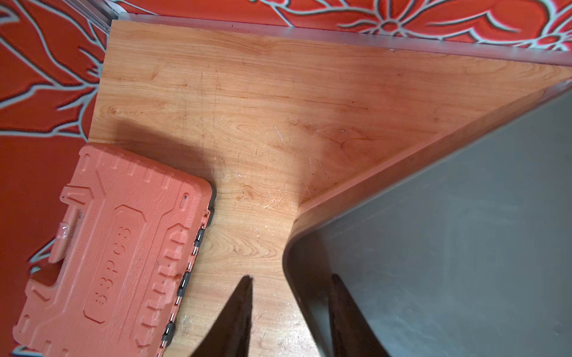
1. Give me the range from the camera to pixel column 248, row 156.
Roughly 31.5cm
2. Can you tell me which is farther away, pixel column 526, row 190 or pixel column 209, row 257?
Pixel column 209, row 257
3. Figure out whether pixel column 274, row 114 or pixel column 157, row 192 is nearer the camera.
Pixel column 157, row 192
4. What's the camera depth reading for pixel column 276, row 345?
Roughly 29.3cm
